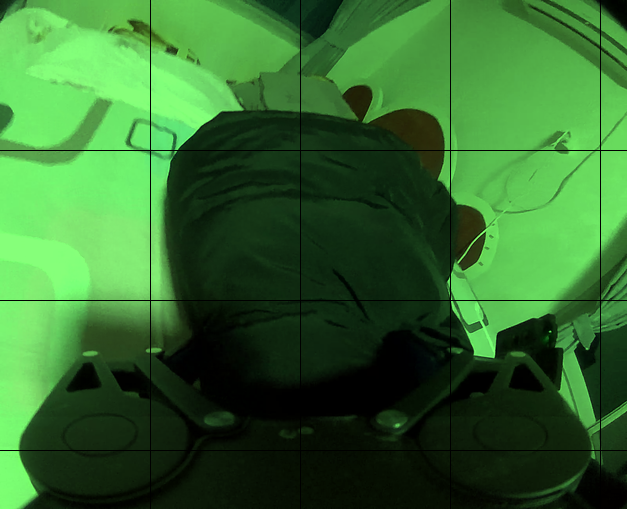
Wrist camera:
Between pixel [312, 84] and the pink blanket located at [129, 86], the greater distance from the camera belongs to pixel [312, 84].
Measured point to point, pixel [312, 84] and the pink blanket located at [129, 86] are 116 cm apart.
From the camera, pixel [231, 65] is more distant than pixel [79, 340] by 105 cm.
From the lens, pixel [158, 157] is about 28 cm away.
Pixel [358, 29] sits 116 cm from the camera.
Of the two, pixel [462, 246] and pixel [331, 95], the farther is pixel [331, 95].
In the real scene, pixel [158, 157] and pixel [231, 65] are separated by 132 cm, point to point.
